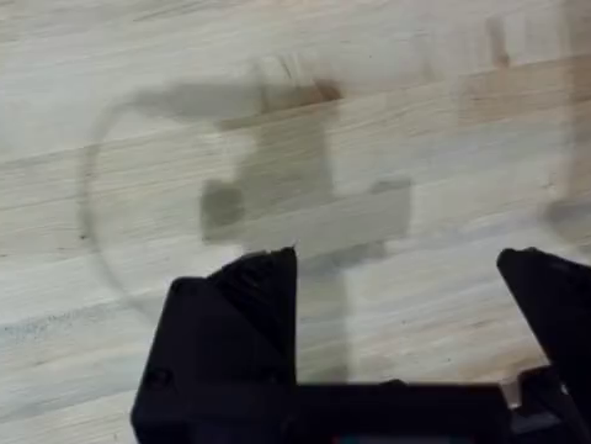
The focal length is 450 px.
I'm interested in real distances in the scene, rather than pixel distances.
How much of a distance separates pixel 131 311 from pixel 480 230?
348 millimetres

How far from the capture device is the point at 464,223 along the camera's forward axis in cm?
44.6

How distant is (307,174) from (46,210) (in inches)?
9.12

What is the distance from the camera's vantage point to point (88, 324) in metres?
0.41

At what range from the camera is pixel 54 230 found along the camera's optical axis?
39.5cm

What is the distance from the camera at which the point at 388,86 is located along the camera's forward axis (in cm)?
41.2

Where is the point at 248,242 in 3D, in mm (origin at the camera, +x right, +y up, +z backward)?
(-44, -19, -420)

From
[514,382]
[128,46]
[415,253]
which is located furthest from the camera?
[514,382]

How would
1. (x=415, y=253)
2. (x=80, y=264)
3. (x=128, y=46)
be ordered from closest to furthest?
(x=128, y=46)
(x=80, y=264)
(x=415, y=253)

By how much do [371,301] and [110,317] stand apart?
0.819 feet

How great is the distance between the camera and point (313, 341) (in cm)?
44.6

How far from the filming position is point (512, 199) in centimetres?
44.8

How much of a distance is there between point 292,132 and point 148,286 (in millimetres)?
194

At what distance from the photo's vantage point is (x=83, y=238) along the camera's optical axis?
1.310 ft

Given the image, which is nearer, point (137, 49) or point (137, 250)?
point (137, 49)

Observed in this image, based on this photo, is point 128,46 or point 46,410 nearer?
point 128,46

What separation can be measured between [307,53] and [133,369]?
0.33 metres

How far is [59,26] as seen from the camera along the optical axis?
36.7 centimetres

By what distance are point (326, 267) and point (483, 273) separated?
164 millimetres

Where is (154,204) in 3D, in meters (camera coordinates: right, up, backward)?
(-0.126, 0.016, -0.402)

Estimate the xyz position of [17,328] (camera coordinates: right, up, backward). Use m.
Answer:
(-0.251, -0.096, -0.405)

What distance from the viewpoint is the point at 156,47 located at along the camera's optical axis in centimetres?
38.0
